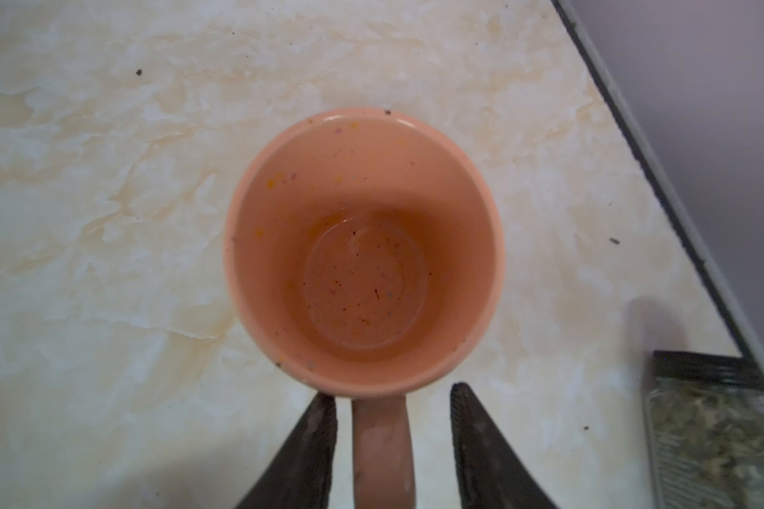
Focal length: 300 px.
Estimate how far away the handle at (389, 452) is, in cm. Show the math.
True span ≈ 1.7 cm
Opposite edges: (353, 453), (412, 452)
Span in pixels = √((412 - 353)² + (453 - 452)²) = 59 px
Distance from the camera = focal length · true span / span in pixels = 300 · 1.7 / 59 = 8.6 cm
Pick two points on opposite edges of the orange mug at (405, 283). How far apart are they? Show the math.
True span ≈ 7.9 cm
Opposite edges: (275, 363), (500, 225)
Span in pixels = √((500 - 275)² + (363 - 225)²) = 264 px
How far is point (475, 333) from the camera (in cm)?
8.9
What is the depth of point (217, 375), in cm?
16.1
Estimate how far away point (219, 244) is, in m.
0.18
